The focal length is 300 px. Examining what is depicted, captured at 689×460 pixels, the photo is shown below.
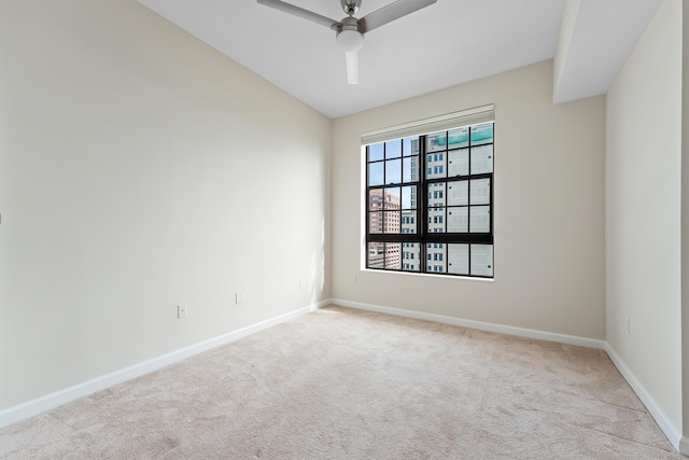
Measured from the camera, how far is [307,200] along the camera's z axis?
12.9ft

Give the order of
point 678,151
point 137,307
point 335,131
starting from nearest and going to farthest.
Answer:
point 678,151 < point 137,307 < point 335,131

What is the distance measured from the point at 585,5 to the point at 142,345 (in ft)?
11.8

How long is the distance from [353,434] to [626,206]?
2445 millimetres

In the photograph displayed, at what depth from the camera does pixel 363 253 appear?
13.6 ft

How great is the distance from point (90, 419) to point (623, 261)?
3643 millimetres

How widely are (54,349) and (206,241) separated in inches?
46.8

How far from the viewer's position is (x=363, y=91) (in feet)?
11.5

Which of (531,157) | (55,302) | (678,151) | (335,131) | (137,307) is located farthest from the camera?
(335,131)

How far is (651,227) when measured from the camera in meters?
1.81

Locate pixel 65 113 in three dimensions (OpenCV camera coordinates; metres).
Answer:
(-1.73, -0.72, 1.88)

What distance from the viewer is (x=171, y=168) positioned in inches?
96.5

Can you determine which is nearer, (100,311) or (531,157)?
(100,311)

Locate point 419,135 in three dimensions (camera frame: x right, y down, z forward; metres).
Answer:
(0.91, -1.16, 3.71)

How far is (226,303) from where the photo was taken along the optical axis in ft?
9.46

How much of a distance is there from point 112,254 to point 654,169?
11.4ft

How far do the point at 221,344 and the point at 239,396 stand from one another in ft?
3.26

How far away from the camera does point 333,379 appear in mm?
2172

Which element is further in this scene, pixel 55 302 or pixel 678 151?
pixel 55 302

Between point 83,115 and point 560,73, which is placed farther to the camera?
point 560,73

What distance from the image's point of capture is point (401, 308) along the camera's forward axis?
12.4 ft

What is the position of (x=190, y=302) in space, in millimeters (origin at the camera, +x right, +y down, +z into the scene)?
(-1318, 616, 2594)

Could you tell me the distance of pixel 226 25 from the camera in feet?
8.04
